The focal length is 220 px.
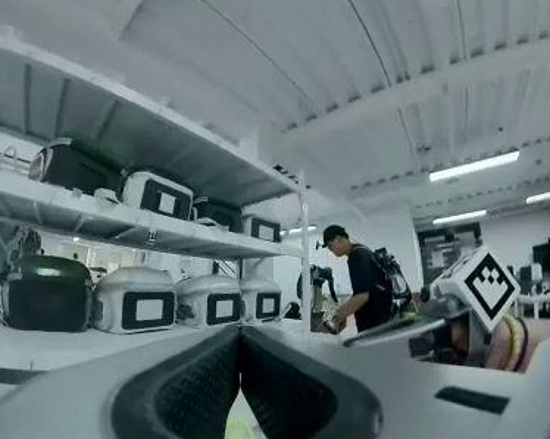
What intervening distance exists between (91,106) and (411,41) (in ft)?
7.227

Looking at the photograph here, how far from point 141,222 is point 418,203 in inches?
224.34

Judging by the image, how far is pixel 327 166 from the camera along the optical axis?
3.389 meters

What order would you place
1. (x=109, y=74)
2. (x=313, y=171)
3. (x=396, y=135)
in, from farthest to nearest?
(x=313, y=171), (x=396, y=135), (x=109, y=74)

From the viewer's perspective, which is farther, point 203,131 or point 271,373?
point 203,131

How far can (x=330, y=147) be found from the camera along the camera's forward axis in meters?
2.890

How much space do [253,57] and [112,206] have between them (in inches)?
66.86

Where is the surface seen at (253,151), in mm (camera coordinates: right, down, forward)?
(-193, -646, 2051)

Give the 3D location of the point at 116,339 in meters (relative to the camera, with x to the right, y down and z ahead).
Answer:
(-0.506, 0.407, 0.562)

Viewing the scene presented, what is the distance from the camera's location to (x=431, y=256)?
221.25 inches

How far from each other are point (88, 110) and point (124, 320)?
85.0 cm

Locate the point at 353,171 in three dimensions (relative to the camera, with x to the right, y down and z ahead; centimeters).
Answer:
(127.3, -77.2, 350.3)

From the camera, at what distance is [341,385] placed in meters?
0.061

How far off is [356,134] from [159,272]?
2.642 m

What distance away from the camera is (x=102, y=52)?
103.6cm

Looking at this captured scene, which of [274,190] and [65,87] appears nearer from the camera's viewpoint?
[65,87]

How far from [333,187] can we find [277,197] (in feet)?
7.630

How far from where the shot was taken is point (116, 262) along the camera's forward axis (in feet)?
14.841

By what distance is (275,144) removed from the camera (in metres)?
2.510

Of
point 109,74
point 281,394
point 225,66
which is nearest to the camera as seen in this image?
point 281,394

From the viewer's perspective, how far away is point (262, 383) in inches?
3.45

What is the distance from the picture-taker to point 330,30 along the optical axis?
4.468 ft

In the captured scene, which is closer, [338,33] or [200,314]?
[200,314]
